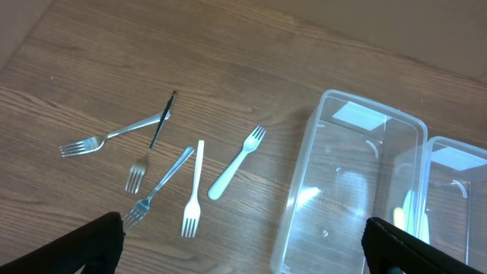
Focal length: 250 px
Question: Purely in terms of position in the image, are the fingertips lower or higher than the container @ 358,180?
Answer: Lower

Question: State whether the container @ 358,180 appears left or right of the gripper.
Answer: right

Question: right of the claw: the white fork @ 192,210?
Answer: No

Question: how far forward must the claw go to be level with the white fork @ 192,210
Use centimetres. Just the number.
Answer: 25.4

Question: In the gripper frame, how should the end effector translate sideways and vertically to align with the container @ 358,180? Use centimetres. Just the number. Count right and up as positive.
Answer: (21.7, -20.8)

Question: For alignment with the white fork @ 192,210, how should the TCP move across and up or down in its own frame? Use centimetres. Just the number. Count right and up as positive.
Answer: (-8.9, -22.6)

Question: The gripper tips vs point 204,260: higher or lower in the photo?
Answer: Higher

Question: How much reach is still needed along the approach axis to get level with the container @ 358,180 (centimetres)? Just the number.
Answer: 31.7

